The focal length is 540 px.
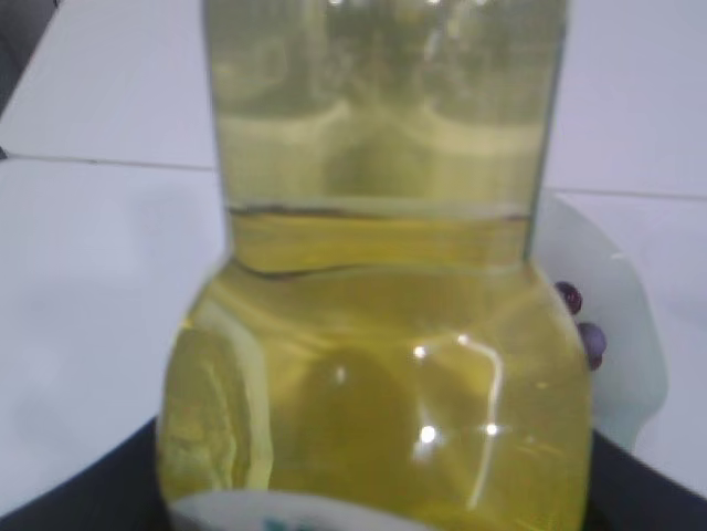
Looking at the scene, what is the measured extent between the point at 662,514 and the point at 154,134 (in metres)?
0.48

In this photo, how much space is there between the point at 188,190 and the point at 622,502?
0.41m

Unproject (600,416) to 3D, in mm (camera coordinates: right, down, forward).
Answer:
(143, 99, 320)

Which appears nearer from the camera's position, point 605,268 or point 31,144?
point 605,268

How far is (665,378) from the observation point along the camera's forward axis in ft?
1.12

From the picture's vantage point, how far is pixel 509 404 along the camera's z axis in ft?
0.31

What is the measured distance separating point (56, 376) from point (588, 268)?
0.35 m

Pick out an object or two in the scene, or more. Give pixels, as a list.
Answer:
- bottle (376, 333)

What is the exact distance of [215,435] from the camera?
3.45 inches

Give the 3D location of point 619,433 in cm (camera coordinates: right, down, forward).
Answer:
(15.3, 10.8, 31.8)

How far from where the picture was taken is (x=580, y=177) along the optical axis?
477 millimetres

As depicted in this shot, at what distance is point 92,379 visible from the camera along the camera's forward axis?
13.53 inches

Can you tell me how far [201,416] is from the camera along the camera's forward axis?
90mm

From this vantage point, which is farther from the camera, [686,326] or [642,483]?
[686,326]

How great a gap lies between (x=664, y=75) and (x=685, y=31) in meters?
0.10

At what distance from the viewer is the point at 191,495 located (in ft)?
0.24

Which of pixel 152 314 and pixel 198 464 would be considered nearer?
pixel 198 464

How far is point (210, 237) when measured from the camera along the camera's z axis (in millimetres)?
414
